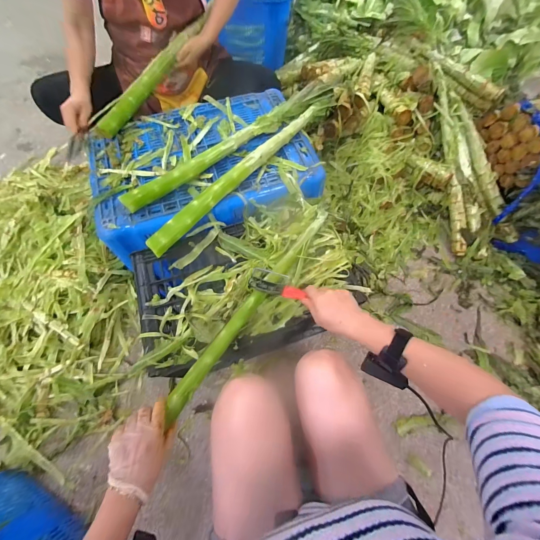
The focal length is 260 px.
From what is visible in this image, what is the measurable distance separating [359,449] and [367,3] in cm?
185.8

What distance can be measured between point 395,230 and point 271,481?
910 millimetres

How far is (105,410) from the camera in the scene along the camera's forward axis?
74.7 cm

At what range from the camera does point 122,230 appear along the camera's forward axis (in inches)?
23.35

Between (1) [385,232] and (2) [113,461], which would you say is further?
(1) [385,232]

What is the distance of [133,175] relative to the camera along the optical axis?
0.649 metres

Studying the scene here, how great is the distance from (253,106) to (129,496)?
923 mm

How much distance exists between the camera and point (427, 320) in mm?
885

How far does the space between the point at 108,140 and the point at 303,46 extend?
1.284 m

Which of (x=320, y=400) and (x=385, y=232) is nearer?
(x=320, y=400)

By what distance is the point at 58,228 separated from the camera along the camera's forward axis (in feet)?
2.677

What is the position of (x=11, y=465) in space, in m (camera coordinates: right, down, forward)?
(-0.705, 0.534, 0.699)

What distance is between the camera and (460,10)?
128.2cm

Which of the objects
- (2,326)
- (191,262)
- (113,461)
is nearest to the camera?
(113,461)

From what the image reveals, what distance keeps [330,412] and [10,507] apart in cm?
80.3

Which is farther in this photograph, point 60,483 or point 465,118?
point 465,118

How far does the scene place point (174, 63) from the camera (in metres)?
0.773

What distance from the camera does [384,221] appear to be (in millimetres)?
1004

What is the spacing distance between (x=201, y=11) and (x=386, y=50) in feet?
2.399

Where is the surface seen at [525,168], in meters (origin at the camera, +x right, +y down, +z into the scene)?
(0.838, -0.333, 0.838)

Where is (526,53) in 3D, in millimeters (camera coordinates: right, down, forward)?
(1420, -1197, 1416)

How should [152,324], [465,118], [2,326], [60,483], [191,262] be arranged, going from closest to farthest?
[152,324]
[191,262]
[60,483]
[2,326]
[465,118]

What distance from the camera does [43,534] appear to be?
0.554 meters
